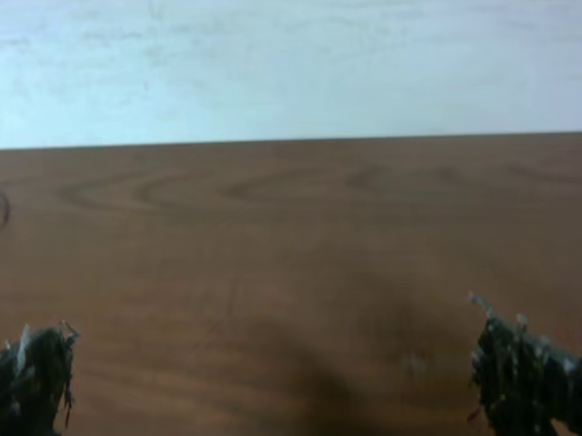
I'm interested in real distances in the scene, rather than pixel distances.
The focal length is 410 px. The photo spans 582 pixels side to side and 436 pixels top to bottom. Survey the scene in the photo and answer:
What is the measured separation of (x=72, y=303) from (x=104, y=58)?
0.946 feet

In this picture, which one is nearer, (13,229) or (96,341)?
(96,341)

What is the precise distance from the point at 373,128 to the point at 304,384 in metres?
0.334

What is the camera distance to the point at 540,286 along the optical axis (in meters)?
0.342

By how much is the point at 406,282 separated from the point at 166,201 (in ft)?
0.855

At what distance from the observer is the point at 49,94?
0.489 m

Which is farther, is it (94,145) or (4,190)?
(94,145)

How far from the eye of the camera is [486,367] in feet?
0.292

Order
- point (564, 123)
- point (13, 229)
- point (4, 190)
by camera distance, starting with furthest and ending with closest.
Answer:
1. point (564, 123)
2. point (4, 190)
3. point (13, 229)

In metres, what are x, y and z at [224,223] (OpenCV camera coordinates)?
(-0.068, 0.005, 0.412)

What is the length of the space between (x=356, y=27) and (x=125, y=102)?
0.287 metres

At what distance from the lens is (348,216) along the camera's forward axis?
0.414 meters

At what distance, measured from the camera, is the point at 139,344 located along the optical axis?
12.15 inches

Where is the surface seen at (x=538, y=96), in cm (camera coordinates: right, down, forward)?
(28.0, -13.8, 48.5)

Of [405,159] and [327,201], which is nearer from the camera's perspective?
[327,201]

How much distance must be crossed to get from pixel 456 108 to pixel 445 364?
319 mm

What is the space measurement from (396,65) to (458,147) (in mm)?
123

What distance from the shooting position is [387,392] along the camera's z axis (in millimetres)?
278

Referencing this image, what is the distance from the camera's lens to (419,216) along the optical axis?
410mm

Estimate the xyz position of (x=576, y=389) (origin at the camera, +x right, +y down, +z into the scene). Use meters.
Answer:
(0.045, 0.027, 0.068)

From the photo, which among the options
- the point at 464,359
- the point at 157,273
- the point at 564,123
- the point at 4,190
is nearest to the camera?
the point at 464,359

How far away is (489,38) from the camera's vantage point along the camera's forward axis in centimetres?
44.4

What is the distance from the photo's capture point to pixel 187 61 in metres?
0.461
